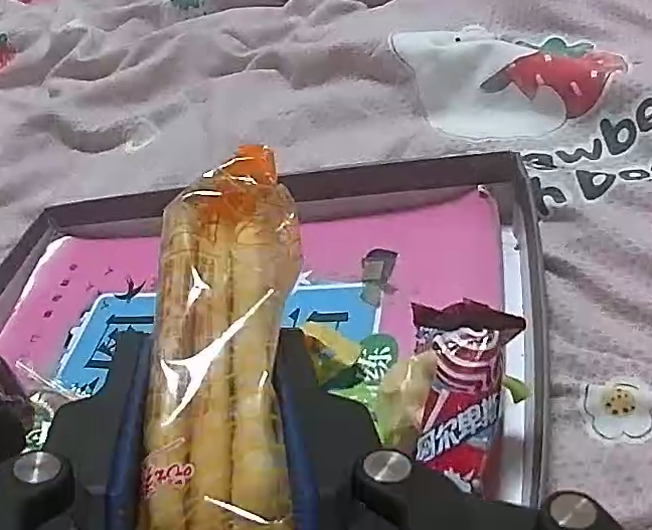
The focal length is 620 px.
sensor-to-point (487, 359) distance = 19.3 centimeters
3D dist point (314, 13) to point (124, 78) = 18.1 centimeters
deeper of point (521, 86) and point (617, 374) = point (521, 86)
